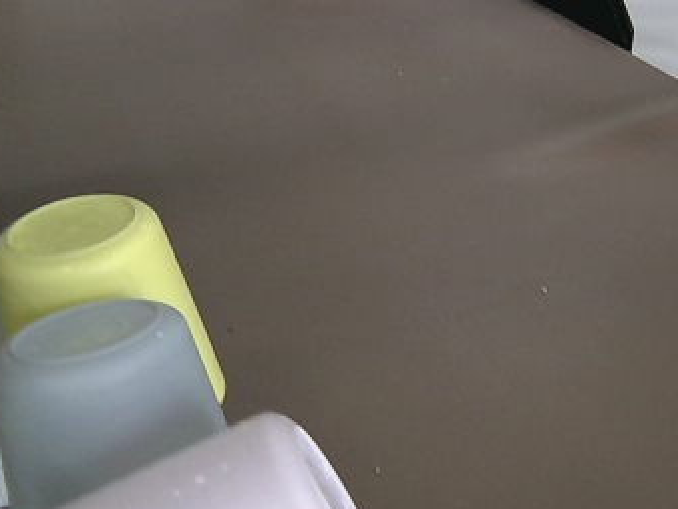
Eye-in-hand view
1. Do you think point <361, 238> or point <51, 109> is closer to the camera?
Point <361, 238>
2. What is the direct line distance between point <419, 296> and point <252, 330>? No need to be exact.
102 mm
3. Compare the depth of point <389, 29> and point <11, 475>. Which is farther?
Point <389, 29>
